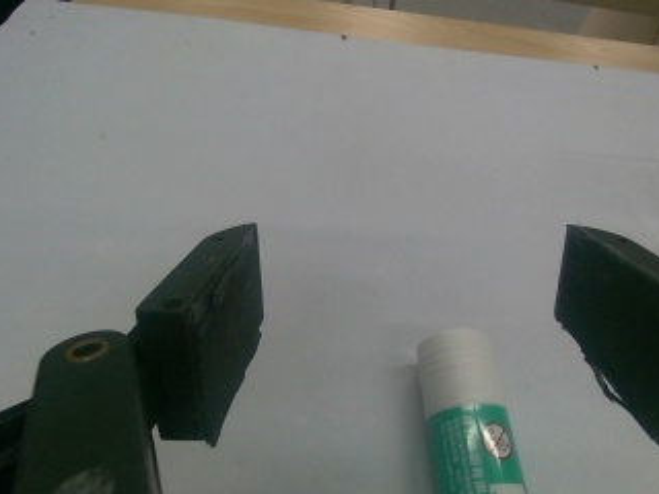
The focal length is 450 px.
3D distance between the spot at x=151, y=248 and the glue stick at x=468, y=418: 13.6 centimetres
